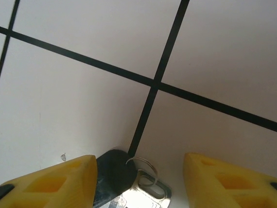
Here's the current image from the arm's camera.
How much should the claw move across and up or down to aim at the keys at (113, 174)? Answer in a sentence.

The end effector points straight at the keys at (113, 174) after shifting 1.3 cm to the left and 1.0 cm down.

